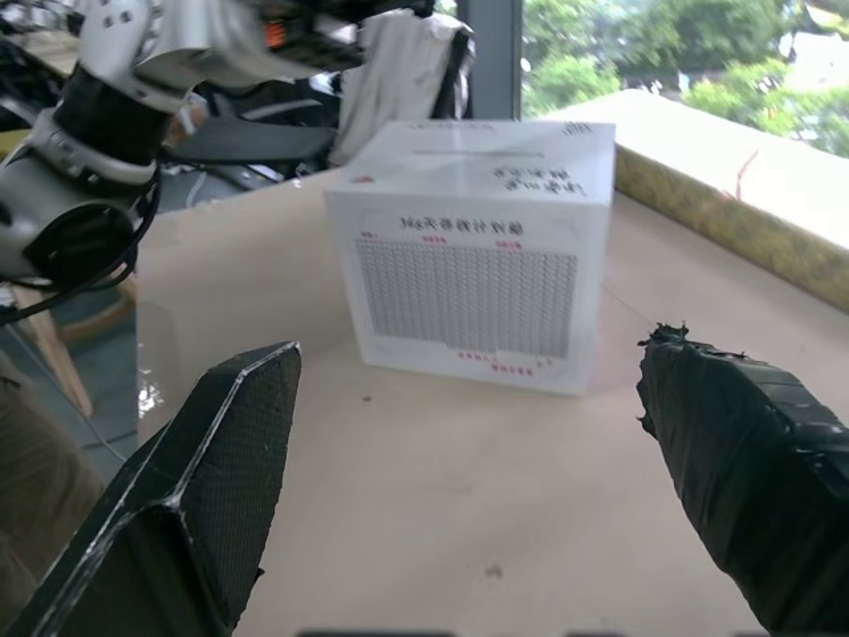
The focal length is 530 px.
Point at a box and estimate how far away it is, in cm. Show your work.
Position in the image: (470, 224)
Edges: (336, 233), (604, 260)
Apparent size = sqrt((604 - 336)^2 + (260 - 233)^2) = 269 px
Physical size ≈ 16.0 cm
Distance = focal length * physical size / apparent size = 530 * 16.0 / 269 = 31.5 cm
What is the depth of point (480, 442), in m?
0.330
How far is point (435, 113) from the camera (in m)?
1.085
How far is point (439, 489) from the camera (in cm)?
30.7
